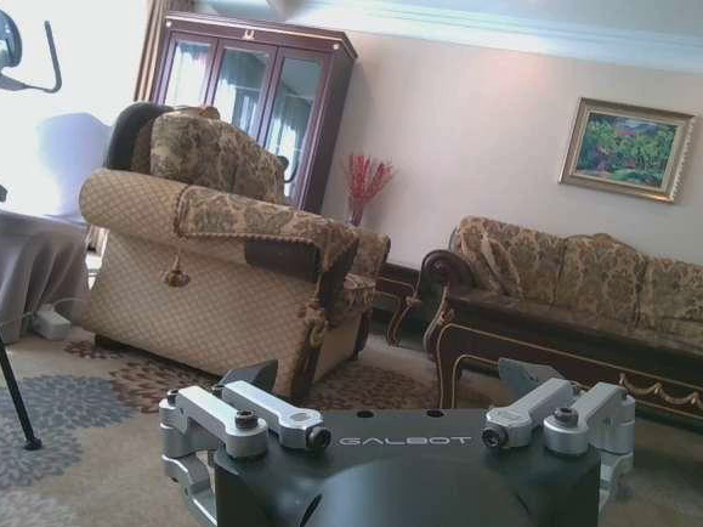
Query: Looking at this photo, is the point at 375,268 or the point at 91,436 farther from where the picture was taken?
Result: the point at 375,268
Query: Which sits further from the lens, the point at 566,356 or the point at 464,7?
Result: the point at 464,7
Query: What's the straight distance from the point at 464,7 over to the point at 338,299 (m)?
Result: around 2.94 m
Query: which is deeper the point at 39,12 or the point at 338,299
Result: the point at 39,12
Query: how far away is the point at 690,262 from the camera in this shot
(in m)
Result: around 3.31 m
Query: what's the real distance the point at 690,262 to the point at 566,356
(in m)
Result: around 2.43 m
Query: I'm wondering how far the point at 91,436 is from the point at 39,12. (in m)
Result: around 3.07 m
